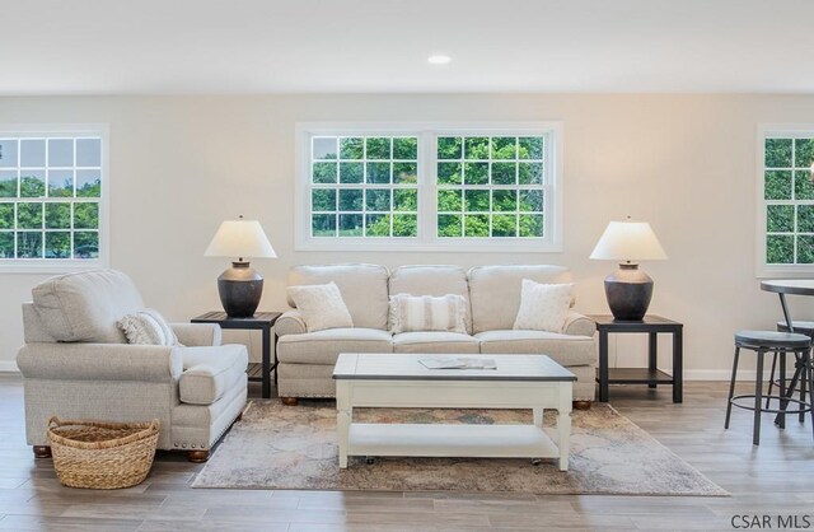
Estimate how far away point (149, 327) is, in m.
3.673
